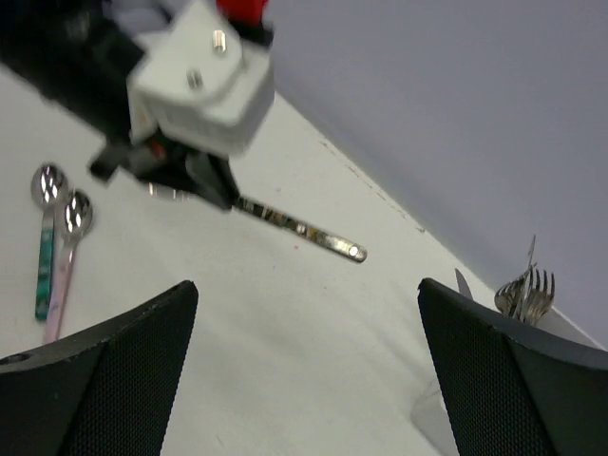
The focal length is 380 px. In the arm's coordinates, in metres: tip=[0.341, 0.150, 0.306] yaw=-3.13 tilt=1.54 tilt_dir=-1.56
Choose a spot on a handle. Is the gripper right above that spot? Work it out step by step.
Handle: pixel (47, 233)
Where the gripper would land: (240, 426)
Offset right in the image ≈ -0.253 m
Offset up in the image ≈ 0.193 m
Image right, in the arm's axes = (cos(yaw), sin(yaw)) = (cos(-3.13), sin(-3.13)) = (-1.000, -0.012)
Image up, in the arm's axes = (-sin(yaw), cos(yaw)) = (0.012, -1.000)
Move = offset right * image right + offset up * image up = -0.253 * (-1.000, -0.012) + 0.193 * (0.012, -1.000) = (0.255, -0.190) m
Target = tip + move = (0.341, 0.150) + (0.255, -0.190) = (0.596, -0.040) m
Distance to move = sqrt(0.255^2 + (-0.190)^2) = 0.318 m
Lined up (within 0.02 m)? 0.318 >= 0.02, so no
